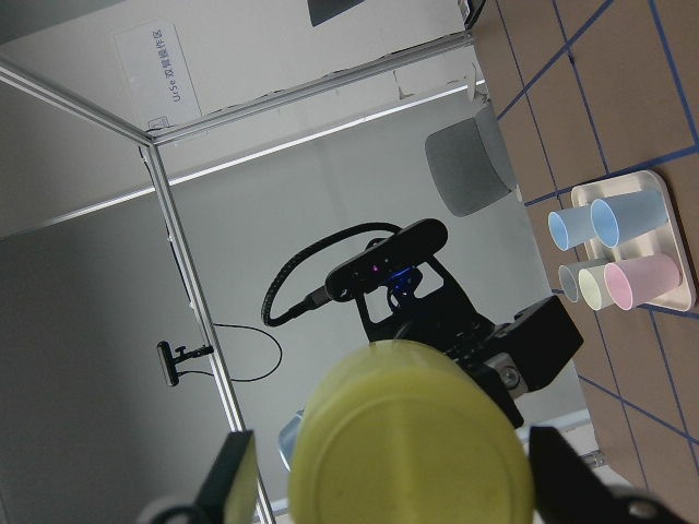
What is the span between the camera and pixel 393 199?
2592 millimetres

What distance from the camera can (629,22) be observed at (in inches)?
27.22

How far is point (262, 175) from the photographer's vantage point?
262.9 cm

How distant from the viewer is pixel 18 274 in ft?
8.82

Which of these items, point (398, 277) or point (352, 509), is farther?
point (398, 277)

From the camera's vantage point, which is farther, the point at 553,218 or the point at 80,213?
the point at 80,213

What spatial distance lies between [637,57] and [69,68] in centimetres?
283.5

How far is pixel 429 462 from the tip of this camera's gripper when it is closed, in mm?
28

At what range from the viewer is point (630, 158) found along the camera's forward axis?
31.25 inches

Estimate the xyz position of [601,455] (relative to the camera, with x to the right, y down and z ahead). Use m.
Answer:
(0.666, 0.518, 1.353)

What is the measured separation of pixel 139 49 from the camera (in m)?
2.65

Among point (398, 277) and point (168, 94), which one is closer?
point (398, 277)

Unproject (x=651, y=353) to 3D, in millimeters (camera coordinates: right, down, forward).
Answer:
(544, 166, 919)

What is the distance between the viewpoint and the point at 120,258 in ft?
8.71

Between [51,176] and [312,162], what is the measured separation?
1.38 meters

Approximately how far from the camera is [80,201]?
104.84 inches

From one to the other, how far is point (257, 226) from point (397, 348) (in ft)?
8.30

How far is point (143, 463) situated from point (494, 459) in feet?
9.70

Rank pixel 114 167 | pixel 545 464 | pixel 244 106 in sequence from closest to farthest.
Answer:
pixel 545 464 → pixel 244 106 → pixel 114 167

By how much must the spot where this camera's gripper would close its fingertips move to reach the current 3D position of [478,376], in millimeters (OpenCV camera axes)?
(41, -10, 52)

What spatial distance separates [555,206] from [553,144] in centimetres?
15.6

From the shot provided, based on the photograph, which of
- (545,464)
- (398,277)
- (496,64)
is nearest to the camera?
(545,464)

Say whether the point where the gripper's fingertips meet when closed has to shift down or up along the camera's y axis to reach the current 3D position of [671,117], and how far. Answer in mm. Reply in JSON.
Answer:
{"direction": "up", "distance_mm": 250}

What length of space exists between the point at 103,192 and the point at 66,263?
0.42 meters

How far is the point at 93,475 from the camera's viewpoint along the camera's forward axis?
2.69 meters

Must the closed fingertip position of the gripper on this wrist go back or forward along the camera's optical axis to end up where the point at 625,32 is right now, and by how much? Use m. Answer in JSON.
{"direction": "forward", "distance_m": 0.546}

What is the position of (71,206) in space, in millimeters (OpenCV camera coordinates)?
(-1472, -290, 2665)
